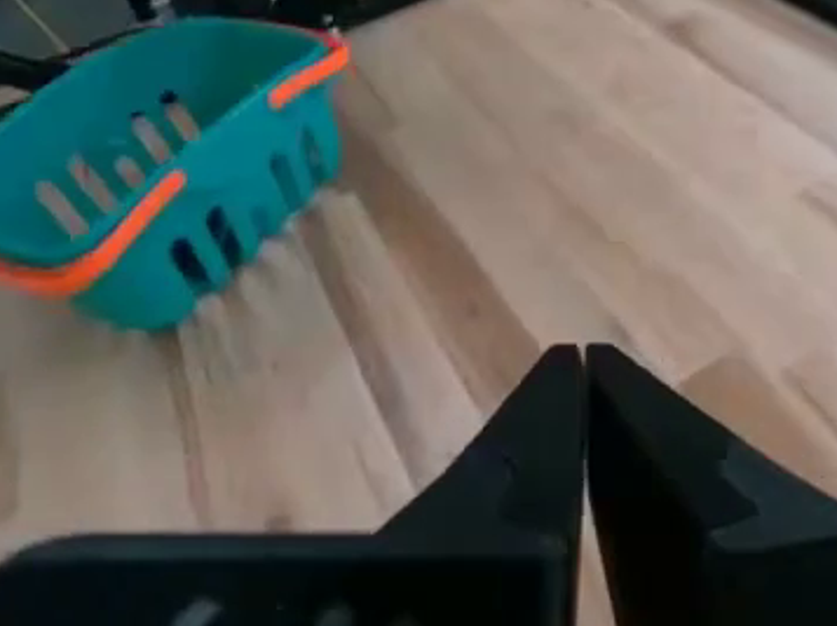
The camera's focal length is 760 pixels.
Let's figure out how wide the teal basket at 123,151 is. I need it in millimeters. 226 mm.
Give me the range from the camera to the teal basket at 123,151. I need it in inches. 20.8 in.
